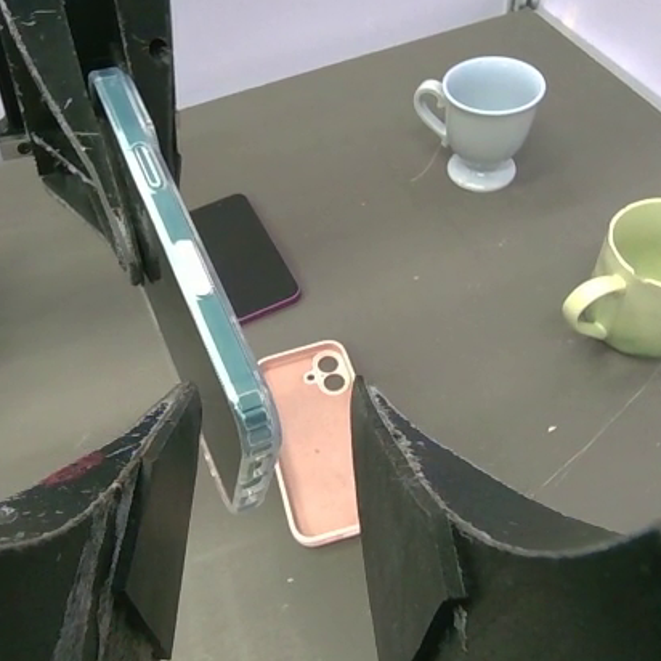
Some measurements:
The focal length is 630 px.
The pink case at x=315, y=461 closer than 600 mm to the fingertips? Answer yes or no. -> yes
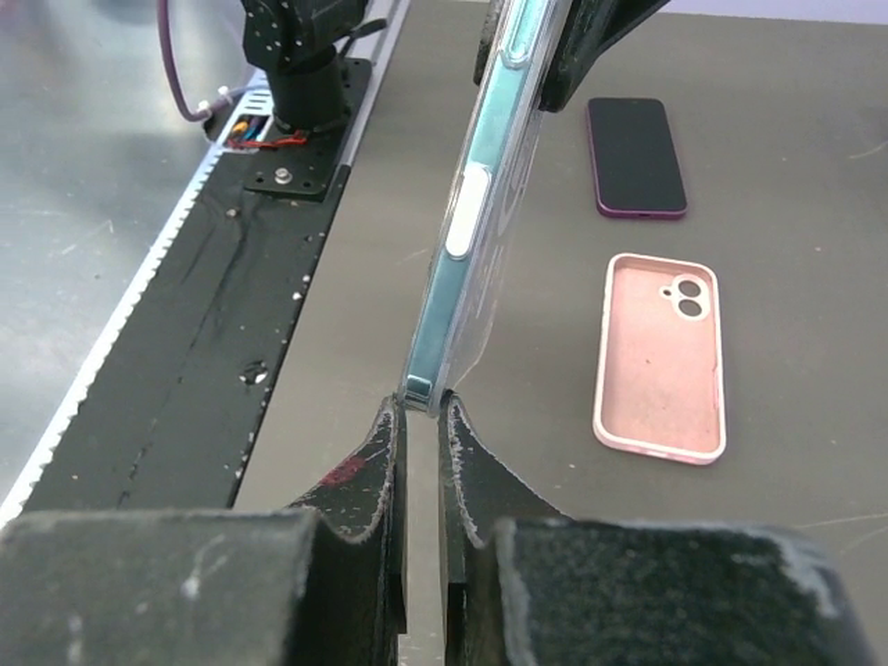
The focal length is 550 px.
The phone case at x=464, y=285 closer than 60 mm to the fingertips? Answer yes or no. -> yes
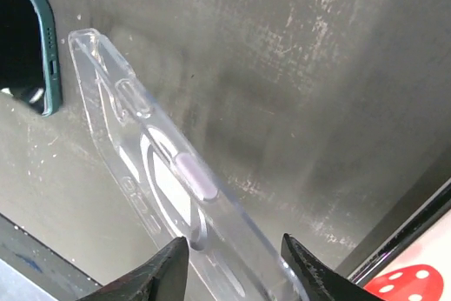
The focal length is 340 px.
The phone at x=14, y=57 closer than 70 mm to the fingertips? Answer yes or no. -> no
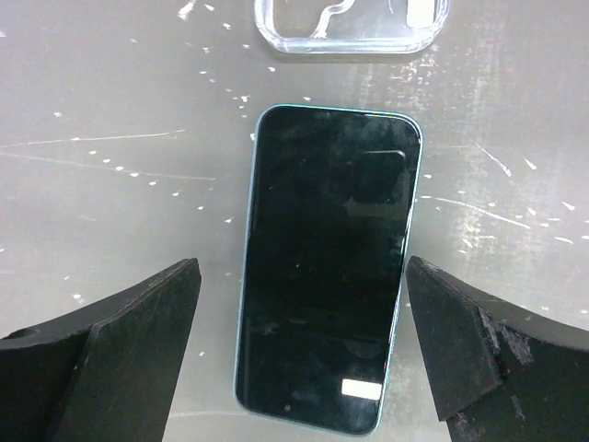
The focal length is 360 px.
The case at x=297, y=27 closer than 65 mm to the fingertips? Answer yes or no. -> no
